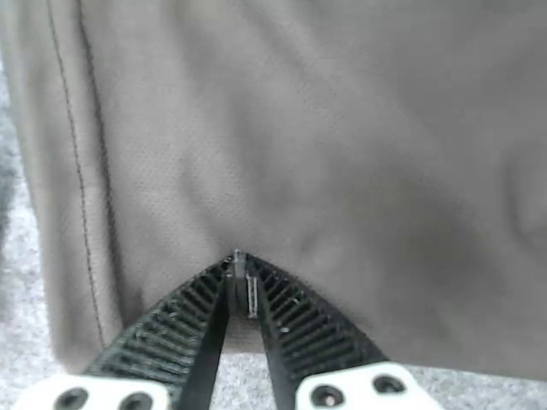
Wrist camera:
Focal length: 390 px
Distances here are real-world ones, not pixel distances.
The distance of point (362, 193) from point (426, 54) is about 5 centimetres.
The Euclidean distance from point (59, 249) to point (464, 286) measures 15 centimetres.
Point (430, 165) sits 13 centimetres from the camera.
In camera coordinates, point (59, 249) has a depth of 13 centimetres.
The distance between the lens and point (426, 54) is 12 centimetres.
